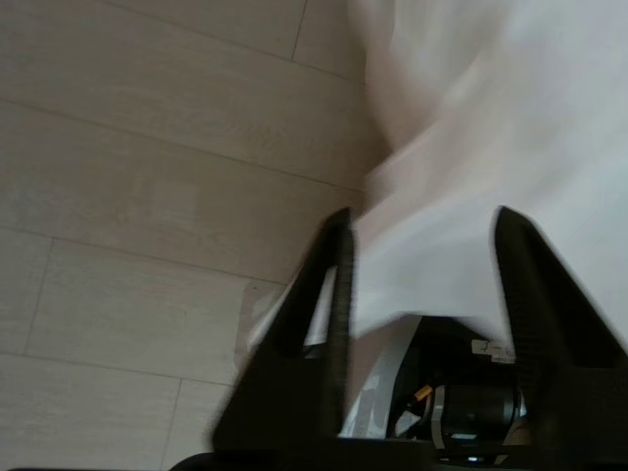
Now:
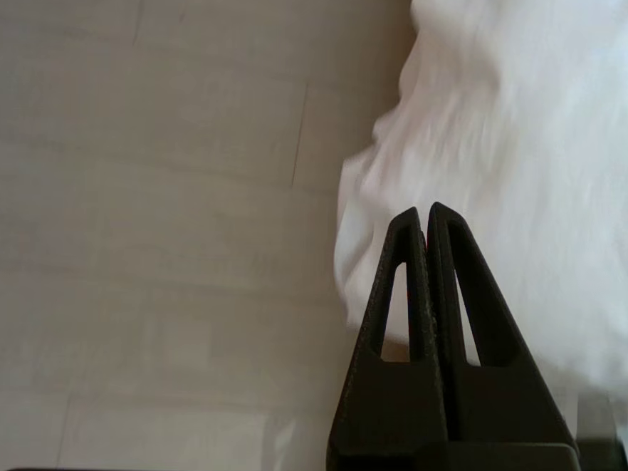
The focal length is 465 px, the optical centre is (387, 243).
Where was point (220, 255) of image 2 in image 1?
[214, 119]
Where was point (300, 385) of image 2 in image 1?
[281, 258]
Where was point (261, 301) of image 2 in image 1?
[251, 171]
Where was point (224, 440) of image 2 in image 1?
[203, 301]
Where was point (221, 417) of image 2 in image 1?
[201, 278]
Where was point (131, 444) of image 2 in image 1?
[111, 293]
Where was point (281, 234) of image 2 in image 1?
[277, 106]
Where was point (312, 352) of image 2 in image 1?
[297, 227]
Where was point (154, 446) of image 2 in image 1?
[133, 298]
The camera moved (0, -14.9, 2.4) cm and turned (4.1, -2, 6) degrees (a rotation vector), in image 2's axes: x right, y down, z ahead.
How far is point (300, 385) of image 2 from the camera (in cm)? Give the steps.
Match in image 1: (281, 258)
Lens distortion: small
With the camera's turn undone = (281, 258) rotated by (-4.1, 2, -6) degrees = (301, 301)
Parallax in y = 301 - 385 = -84 px
Pixels from centre = 301 - 243 = 58 px
Depth = (focal length * move down - pixels from centre * move ahead) / parallax = (465 * (-14.9) - 58 * 2.4) / (-84) = (-6928.5 - 139.2) / (-84) = -7067.7 / (-84) = 84.1 cm
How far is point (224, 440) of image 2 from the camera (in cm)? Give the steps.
Match in image 1: (203, 301)
Lens distortion: small
With the camera's turn undone = (203, 301) rotated by (-4.1, 2, -6) degrees = (228, 352)
Parallax in y = 352 - 440 = -88 px
Pixels from centre = 352 - 243 = 109 px
Depth = (focal length * move down - pixels from centre * move ahead) / parallax = (465 * (-14.9) - 109 * 2.4) / (-88) = (-6928.5 - 261.6) / (-88) = -7190.1 / (-88) = 81.7 cm
